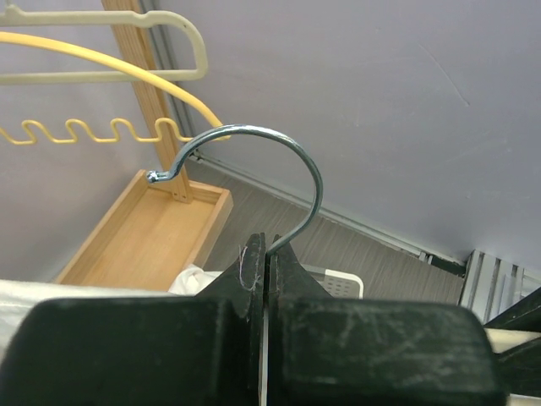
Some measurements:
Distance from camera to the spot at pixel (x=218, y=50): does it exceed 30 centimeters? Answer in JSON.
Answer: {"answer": true}
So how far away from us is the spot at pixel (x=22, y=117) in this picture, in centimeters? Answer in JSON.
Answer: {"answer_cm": 53.3}
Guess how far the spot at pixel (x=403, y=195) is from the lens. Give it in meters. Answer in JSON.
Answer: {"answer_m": 0.661}
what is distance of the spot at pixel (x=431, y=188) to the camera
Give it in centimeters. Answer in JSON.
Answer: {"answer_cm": 61.5}
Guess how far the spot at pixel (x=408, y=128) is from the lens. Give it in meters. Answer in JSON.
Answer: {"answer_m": 0.553}
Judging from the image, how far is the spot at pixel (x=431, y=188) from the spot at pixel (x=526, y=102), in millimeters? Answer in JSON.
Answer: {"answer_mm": 211}
